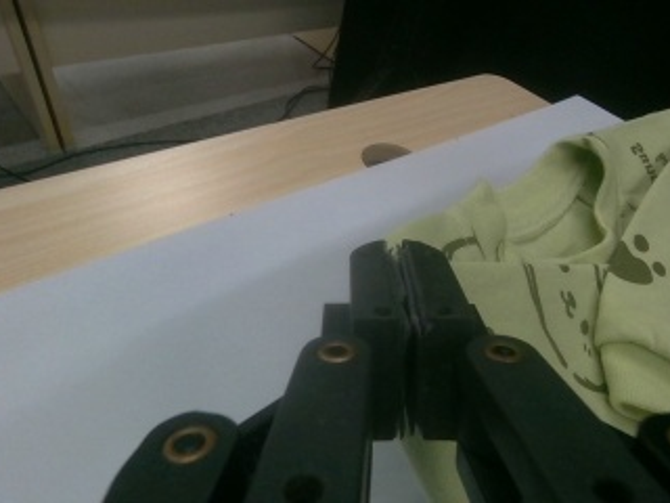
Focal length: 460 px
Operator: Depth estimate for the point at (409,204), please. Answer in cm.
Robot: 29.1 cm
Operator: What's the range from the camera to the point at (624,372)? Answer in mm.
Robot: 155 mm
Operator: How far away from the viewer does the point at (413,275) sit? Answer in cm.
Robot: 9.4 cm
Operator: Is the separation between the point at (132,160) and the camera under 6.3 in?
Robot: No
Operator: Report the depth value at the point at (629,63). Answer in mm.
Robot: 853 mm
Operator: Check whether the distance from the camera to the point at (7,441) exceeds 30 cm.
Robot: No
